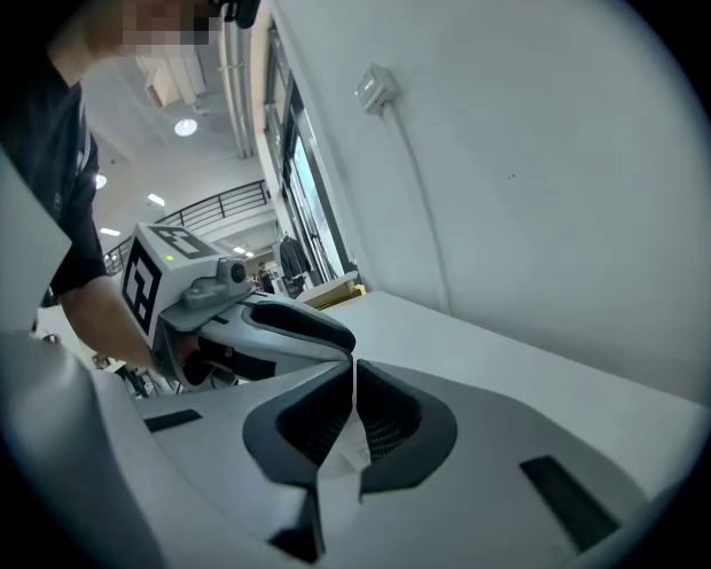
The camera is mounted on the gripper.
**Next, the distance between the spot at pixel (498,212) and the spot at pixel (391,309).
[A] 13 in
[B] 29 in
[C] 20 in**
A

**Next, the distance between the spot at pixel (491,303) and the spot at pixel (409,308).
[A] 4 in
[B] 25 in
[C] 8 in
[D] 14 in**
C

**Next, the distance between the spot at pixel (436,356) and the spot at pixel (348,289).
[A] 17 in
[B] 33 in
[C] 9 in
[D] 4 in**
A

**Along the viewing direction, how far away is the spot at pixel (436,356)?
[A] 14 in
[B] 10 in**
B

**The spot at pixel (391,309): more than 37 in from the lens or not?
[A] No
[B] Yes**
A

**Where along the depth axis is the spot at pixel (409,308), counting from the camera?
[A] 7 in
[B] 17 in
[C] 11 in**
B

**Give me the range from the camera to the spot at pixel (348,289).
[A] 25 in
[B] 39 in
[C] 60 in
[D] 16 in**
A

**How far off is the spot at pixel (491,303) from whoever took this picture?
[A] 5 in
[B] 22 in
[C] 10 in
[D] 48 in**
C

